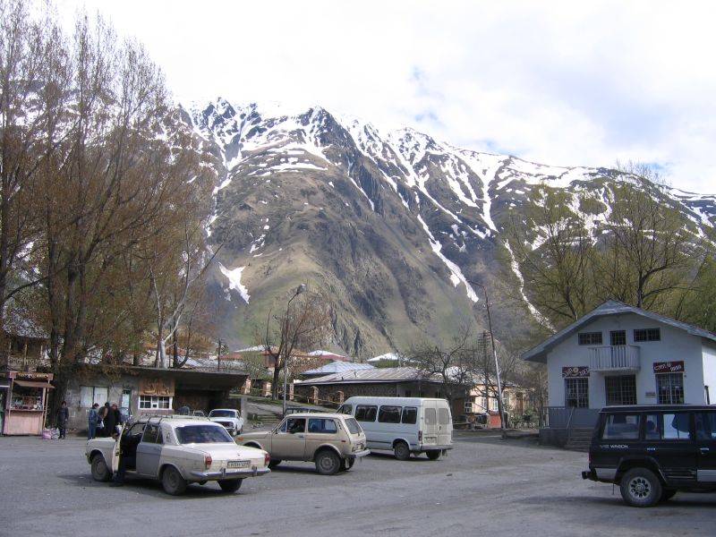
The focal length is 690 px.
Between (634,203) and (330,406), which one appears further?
(330,406)

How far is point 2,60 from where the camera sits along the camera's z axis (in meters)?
30.5

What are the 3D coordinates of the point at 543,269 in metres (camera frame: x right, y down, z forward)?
(11.64, 0.08, 43.56)

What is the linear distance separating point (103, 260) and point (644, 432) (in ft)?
93.5

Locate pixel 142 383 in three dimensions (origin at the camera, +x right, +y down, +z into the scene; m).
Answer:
(-11.67, 6.24, 37.69)

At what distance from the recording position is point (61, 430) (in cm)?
3031

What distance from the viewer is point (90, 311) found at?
3569cm

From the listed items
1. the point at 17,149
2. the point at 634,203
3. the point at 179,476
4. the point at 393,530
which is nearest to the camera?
the point at 393,530

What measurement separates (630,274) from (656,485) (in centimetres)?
3220

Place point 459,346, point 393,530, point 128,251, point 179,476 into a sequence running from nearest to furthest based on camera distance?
point 393,530 < point 179,476 < point 128,251 < point 459,346

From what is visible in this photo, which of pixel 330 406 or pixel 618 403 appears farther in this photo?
pixel 330 406

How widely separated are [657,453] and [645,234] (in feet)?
105

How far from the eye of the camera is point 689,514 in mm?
12102

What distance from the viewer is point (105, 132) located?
113 ft

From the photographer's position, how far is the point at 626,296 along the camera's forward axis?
43000mm

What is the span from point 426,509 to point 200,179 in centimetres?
3138

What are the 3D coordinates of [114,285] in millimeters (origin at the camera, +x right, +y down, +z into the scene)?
(-12471, 892, 35531)

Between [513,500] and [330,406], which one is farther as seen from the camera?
[330,406]

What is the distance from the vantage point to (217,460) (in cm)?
1391

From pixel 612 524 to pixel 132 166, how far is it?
29.9 meters

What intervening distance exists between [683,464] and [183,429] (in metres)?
9.90

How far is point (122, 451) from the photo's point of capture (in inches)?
609

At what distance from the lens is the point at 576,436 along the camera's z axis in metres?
33.9
